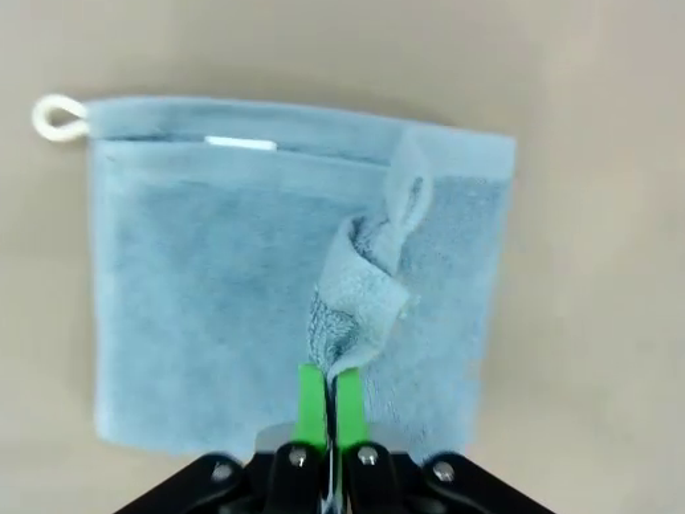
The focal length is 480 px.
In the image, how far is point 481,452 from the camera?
0.949 feet

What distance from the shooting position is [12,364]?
0.717 ft

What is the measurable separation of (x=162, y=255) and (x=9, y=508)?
221 mm

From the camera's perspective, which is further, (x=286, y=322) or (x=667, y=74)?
(x=667, y=74)

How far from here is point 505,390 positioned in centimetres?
28.0

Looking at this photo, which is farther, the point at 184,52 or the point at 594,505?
the point at 594,505

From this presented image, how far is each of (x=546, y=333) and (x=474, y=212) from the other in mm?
94

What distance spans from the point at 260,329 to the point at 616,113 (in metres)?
0.244

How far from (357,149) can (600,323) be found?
0.650 feet

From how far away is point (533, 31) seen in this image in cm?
23.3

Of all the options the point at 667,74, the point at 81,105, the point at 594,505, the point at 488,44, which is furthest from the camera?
the point at 594,505

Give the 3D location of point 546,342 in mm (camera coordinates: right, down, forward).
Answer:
(127, 52, 278)

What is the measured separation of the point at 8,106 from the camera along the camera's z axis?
0.190 m

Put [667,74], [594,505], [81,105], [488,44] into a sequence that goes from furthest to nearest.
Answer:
[594,505] > [667,74] > [488,44] > [81,105]

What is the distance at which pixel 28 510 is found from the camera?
24.1 centimetres

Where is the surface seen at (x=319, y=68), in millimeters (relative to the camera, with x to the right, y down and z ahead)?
(-10, -90, 218)

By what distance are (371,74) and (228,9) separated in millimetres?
76

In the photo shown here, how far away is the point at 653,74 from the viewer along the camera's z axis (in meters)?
0.253

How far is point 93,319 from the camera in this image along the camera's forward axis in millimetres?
222

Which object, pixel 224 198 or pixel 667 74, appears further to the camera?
pixel 667 74

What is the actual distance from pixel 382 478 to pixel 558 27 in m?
0.256

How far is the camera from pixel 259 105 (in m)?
0.213

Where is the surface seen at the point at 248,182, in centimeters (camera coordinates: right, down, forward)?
(-4.4, -3.5, 22.0)
